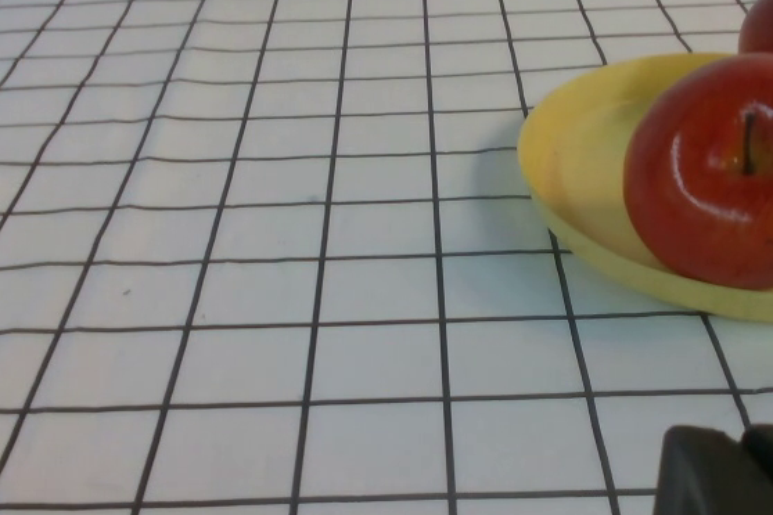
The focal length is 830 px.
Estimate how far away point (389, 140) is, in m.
0.401
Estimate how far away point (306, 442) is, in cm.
26.8
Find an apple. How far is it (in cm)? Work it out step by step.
Position in the image: (737, 168)
Edge pixels: (738, 56), (738, 287)
Size in pixels = 287 - 56 = 231 px
Physical size ~ 7.5 cm
Depth = focal length * physical size / size in pixels = 830 * 7.5 / 231 = 26.9 cm
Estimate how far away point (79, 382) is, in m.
0.293
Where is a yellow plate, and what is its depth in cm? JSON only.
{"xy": [578, 133], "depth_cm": 39.4}
